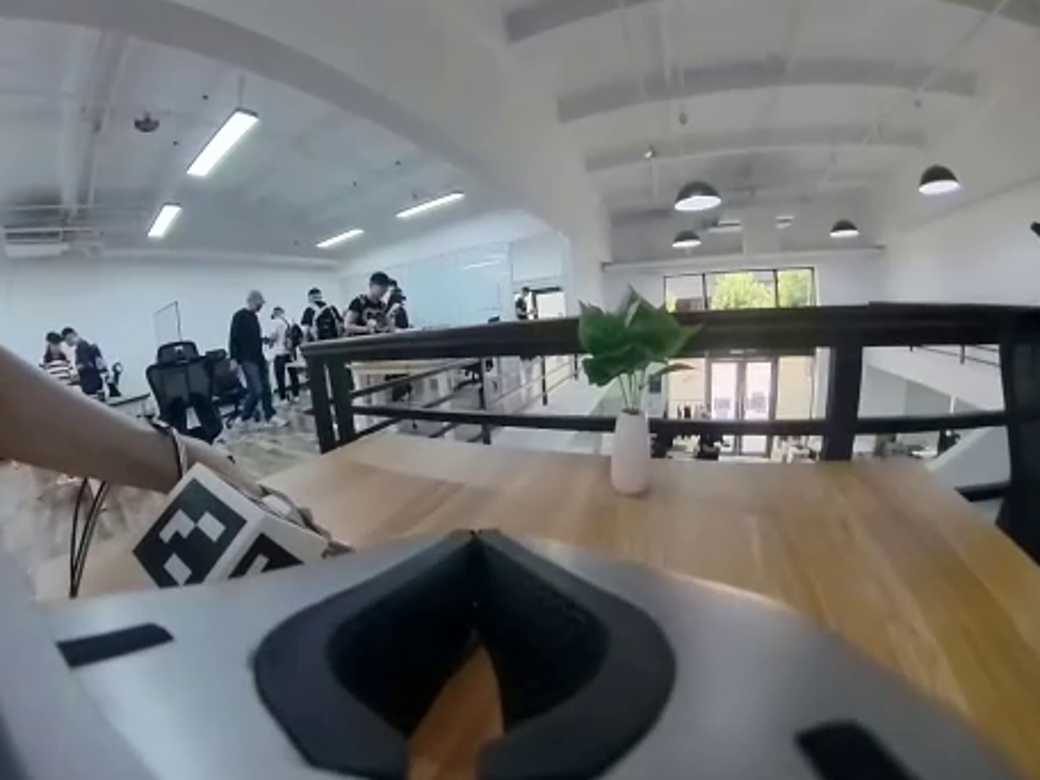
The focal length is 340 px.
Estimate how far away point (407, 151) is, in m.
4.010
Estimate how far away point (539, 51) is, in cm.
253.0
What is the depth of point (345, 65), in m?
1.125
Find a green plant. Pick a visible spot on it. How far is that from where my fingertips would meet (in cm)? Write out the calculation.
Where the fingertips would meet: at (454, 526), depth: about 10.7 cm
Green plant: at (635, 343), depth: about 37.9 cm
Forward = object depth - fingertip depth = 37.9 - 10.7 = 27.2 cm
Right of the fingertips: about 19.2 cm
Down from the fingertips: about -7.8 cm
Straight-line distance = sqrt(forward^2 + right^2 + down^2) = sqrt(27.2^2 + 19.2^2 + (-7.8)^2) = 34.2 cm
